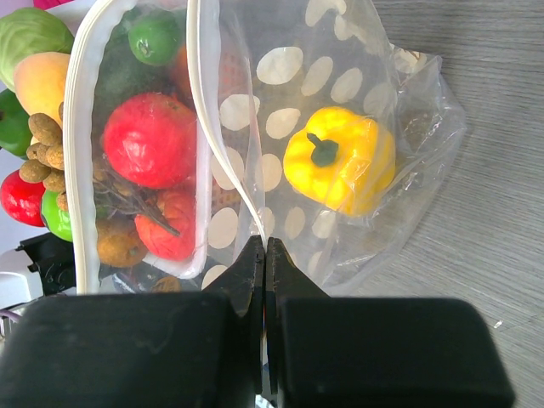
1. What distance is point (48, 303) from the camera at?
0.035 m
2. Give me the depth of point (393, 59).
0.257 m
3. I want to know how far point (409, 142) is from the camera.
0.273 m
